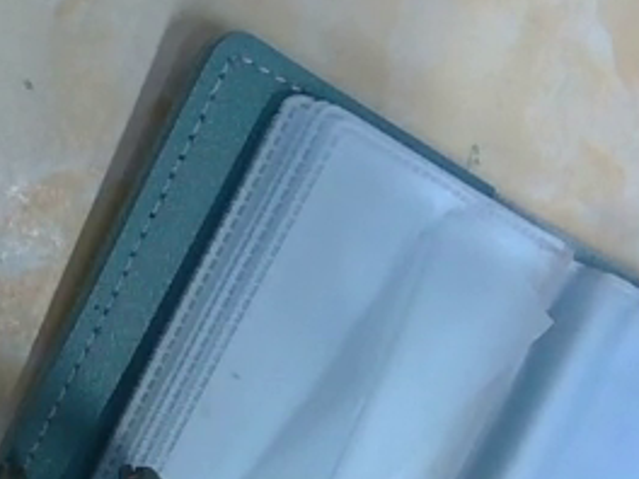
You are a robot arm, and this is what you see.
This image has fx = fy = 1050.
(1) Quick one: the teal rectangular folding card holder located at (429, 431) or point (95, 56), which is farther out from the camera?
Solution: The teal rectangular folding card holder located at (429, 431)
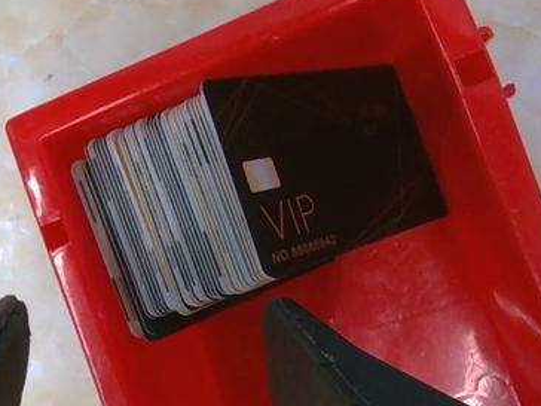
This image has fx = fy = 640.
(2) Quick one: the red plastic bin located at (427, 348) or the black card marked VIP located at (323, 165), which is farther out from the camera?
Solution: The red plastic bin
